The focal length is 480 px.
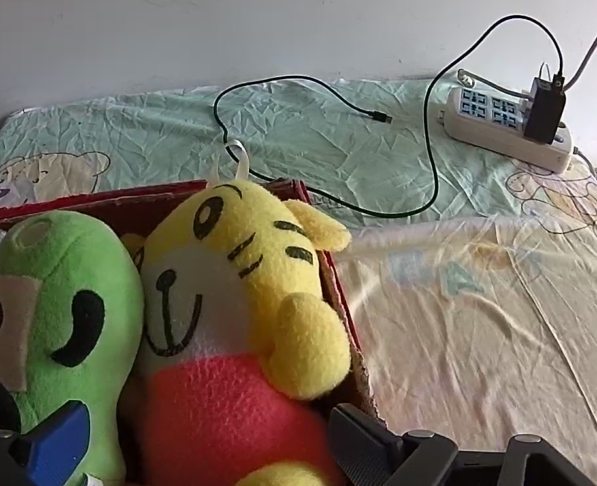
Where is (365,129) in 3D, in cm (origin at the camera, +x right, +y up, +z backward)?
(8.1, 13.2, -56.0)

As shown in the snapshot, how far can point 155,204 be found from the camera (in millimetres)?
257

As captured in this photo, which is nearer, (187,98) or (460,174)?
(460,174)

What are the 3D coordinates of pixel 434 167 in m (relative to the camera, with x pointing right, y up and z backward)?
(0.138, 0.077, -0.475)

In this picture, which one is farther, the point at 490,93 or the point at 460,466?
the point at 490,93

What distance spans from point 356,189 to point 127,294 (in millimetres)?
323

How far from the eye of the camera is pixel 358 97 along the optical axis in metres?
0.61

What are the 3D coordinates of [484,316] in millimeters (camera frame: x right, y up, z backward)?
(152, -56, -372)

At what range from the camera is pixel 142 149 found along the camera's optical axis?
0.51m

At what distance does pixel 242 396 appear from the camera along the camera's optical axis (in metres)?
0.18

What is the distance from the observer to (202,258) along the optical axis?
200 millimetres

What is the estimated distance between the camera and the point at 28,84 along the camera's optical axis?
0.56m

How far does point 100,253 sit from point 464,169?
436 mm

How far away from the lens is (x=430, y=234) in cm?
42.8

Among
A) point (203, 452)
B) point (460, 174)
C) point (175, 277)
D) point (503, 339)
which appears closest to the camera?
point (203, 452)

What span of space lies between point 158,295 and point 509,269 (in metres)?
0.33

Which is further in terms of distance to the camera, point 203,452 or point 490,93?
point 490,93

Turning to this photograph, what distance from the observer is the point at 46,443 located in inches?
3.44

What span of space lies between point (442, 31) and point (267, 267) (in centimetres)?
57.4

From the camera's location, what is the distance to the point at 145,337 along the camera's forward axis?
0.20m

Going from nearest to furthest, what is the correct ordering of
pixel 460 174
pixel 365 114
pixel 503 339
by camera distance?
pixel 503 339, pixel 460 174, pixel 365 114

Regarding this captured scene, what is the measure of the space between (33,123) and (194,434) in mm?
540

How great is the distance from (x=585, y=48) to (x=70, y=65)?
0.78 metres
